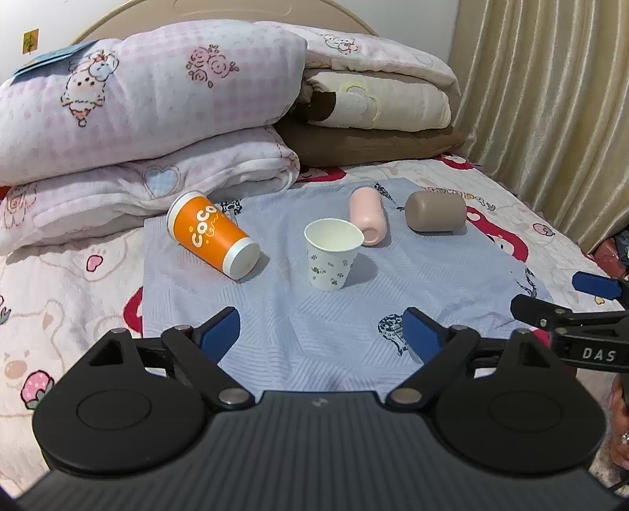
Input: Give an estimate of the distance between point (460, 42) and the printed bedsheet @ (70, 295). Answer in mm. Digits only.
Output: 1725
Input: Camera distance of the taupe cup @ (435, 212)? Answer in mm. Digits only.
Output: 499
Input: As seen in the photo, which lies farther from the camera: the printed bedsheet @ (70, 295) or the cream curtain @ (550, 98)?
Output: cream curtain
Input: How far is point (87, 178) from me, looking through this camera? Answer in mm. Digits only.
Output: 376
Input: What depth does the camera see the light blue cloth @ (322, 326) at? Answer in mm. Digits only.
Output: 351
Input: The pink cup @ (368, 215) — depth? Answer in mm. Digits only.
Output: 464
Input: Please estimate how far the pink cup @ (368, 215) lies from the orange cup @ (212, 236). Answer in mm. Digits only.
Output: 241
